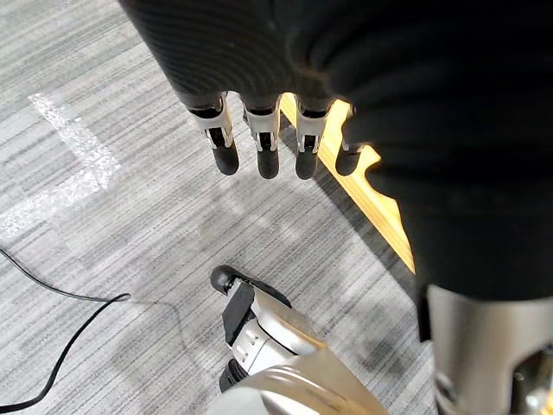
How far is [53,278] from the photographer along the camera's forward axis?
1.729 ft

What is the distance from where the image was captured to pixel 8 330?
0.499 meters

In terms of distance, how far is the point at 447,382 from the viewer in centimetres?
6.4

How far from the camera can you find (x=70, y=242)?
54.2cm

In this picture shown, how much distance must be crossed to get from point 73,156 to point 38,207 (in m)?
0.127

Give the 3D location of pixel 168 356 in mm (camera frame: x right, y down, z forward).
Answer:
(-231, 283, 527)

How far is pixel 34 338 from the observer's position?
1.654 feet

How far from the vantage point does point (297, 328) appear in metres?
0.270

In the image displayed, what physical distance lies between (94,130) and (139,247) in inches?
11.39

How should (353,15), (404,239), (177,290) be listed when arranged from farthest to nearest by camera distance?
(177,290) → (404,239) → (353,15)

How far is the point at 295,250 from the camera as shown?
1.932 ft

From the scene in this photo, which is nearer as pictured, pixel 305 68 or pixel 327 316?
pixel 305 68

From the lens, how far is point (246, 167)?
2.013 ft

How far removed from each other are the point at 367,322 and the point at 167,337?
0.423 meters

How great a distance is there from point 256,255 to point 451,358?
1.733ft

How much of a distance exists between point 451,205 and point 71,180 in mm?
715

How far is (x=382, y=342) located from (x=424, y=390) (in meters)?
0.136

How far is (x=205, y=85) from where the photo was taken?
0.082 metres

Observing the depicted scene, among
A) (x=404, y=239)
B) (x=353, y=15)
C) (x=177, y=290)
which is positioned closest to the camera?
(x=353, y=15)

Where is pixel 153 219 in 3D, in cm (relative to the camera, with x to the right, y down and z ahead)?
(-28.3, 0.8, 57.2)

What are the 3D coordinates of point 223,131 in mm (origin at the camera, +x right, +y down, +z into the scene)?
(-33, -46, 143)

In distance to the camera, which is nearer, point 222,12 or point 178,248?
point 222,12
